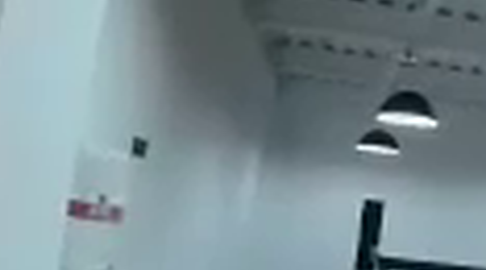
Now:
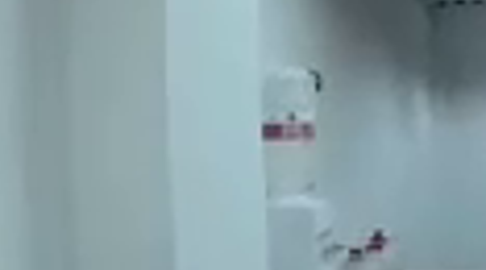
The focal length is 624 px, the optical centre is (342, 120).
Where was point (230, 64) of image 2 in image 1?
[48, 141]
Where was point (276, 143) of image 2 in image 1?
[80, 222]
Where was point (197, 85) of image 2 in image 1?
[4, 178]
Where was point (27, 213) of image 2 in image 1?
out of view
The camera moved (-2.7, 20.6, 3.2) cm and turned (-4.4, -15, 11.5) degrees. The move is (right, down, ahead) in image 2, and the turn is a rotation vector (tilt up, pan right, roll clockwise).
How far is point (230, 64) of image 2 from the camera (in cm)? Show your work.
Same point in image 1: (48, 141)
Lens distortion: too large to triangulate
Depth by eye ≈ 152.8 cm
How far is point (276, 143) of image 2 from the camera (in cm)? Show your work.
Same point in image 1: (80, 222)
Lens distortion: too large to triangulate
Depth by eye ≈ 206.0 cm
